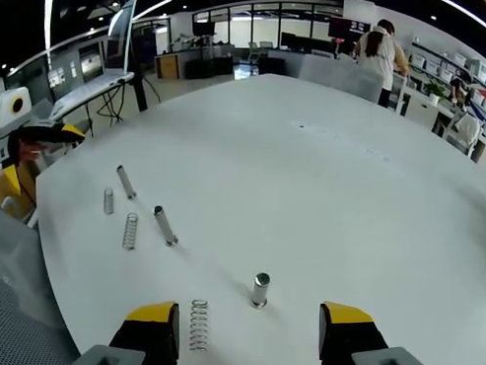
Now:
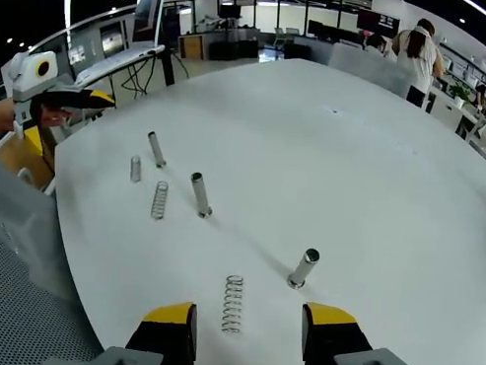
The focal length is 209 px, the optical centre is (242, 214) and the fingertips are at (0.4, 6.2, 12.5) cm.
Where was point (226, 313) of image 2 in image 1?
[193, 334]
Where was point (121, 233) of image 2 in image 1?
[98, 263]
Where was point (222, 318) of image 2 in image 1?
[189, 338]
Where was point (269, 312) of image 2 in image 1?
[234, 331]
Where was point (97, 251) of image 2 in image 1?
[77, 280]
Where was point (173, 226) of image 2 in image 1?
[144, 255]
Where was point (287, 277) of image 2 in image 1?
[249, 298]
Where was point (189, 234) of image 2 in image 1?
[158, 262]
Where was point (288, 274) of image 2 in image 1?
[249, 296]
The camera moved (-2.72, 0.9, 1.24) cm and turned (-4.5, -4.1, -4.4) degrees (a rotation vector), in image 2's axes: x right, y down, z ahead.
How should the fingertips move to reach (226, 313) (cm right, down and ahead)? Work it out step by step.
Same point in image 1: (193, 334)
Lens distortion: too large to triangulate
Estimated depth ≈ 17.0 cm
Right of the camera ≈ -1.5 cm
Down from the camera ≈ 8.8 cm
Offset = (right, down, depth) - fingertips = (-1.5, 8.8, 17.0) - (0.4, 6.2, 12.5) = (-1.9, 2.6, 4.5) cm
Is that point where the fingertips would close? no
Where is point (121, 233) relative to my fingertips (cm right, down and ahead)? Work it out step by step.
Same point in image 1: (98, 263)
Lens distortion: too large to triangulate
Estimated depth ≈ 22.1 cm
Right of the camera ≈ -14.6 cm
Down from the camera ≈ 2.2 cm
Offset = (right, down, depth) - fingertips = (-14.6, 2.2, 22.1) - (0.4, 6.2, 12.5) = (-15.0, -4.0, 9.6) cm
Is that point where the fingertips would close? no
